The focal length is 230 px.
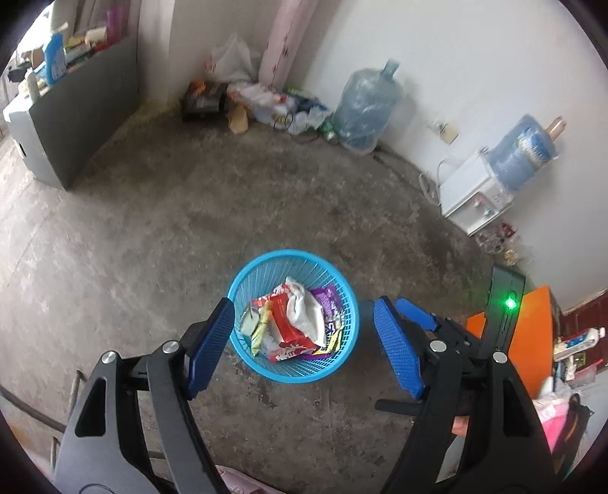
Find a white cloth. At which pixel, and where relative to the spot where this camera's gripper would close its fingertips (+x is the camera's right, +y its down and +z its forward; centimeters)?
(304, 311), offset (-0.3, 10.5, 33.2)

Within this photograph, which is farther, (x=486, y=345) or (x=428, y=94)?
(x=428, y=94)

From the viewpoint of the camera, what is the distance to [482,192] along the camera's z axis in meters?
0.890

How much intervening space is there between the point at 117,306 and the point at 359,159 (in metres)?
1.110

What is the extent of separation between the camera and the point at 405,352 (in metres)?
0.080

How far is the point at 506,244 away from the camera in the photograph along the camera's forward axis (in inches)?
41.96

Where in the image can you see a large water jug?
(364, 110)

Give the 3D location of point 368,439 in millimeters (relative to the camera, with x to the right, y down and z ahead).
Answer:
(188, 587, 495)

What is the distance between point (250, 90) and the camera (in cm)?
87.8

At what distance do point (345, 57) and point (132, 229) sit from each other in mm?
1204

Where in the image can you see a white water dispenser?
(474, 189)

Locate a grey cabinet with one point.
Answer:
(76, 113)

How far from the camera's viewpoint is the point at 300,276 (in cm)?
50.2

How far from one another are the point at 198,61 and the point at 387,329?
3.996 ft

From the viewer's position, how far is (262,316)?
0.433 m

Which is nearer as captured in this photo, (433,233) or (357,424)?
(357,424)

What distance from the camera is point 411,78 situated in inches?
34.08

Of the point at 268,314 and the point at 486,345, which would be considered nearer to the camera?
the point at 486,345

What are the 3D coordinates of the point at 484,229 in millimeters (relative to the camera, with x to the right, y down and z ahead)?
(1061, -78, 1096)

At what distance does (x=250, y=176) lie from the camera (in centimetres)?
78.4

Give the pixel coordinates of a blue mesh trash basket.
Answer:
(243, 281)

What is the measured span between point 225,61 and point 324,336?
118.9 centimetres
